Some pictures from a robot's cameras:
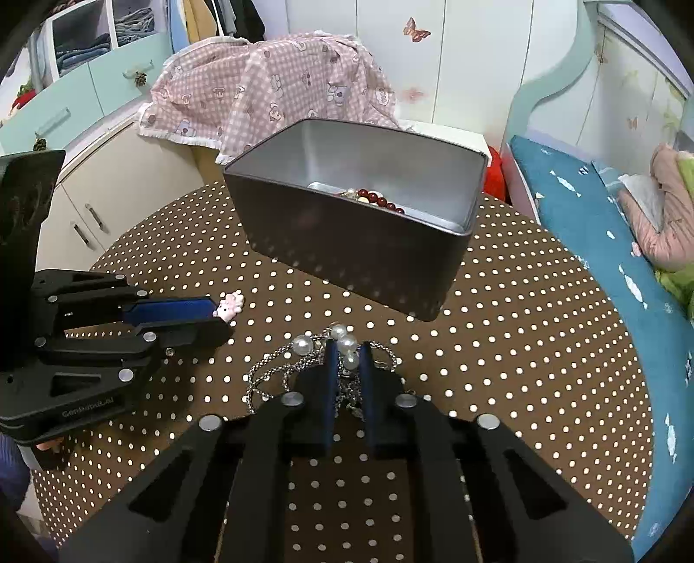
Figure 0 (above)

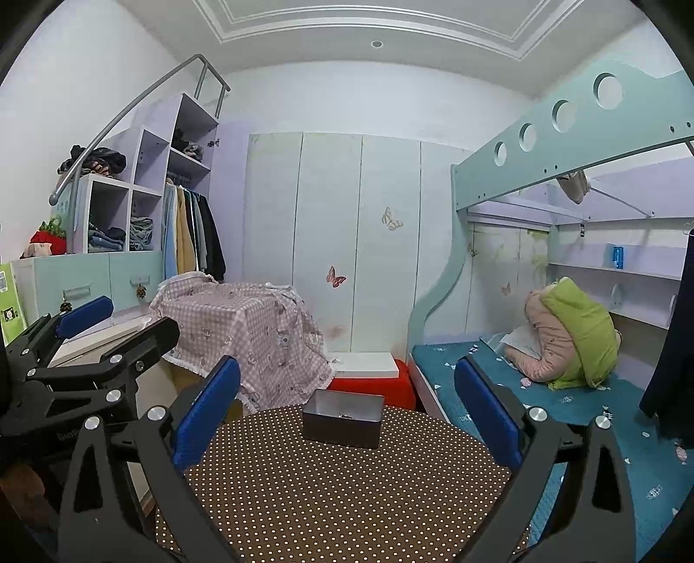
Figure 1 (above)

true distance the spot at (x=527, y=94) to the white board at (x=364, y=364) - 263.0 cm
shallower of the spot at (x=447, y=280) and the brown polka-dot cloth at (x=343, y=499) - The brown polka-dot cloth at (x=343, y=499)
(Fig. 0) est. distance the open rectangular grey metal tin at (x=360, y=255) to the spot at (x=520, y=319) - 11.2 cm
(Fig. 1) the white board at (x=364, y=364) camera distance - 154.0 cm
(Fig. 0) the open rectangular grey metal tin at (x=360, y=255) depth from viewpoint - 13.5 cm
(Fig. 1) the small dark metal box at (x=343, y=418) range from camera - 42.1 cm
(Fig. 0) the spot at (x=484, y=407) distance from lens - 11.7 cm
